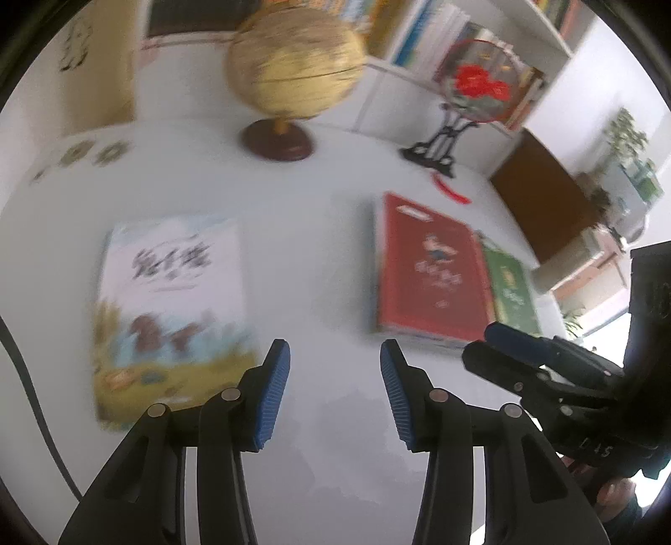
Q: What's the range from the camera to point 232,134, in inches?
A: 15.4 inches
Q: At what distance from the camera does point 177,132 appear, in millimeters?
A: 354 millimeters
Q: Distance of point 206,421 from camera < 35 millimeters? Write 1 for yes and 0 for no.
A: 0
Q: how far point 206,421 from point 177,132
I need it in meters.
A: 0.496 meters
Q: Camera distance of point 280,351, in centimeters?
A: 11.0 centimeters
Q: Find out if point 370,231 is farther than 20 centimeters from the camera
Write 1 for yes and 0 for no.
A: 1
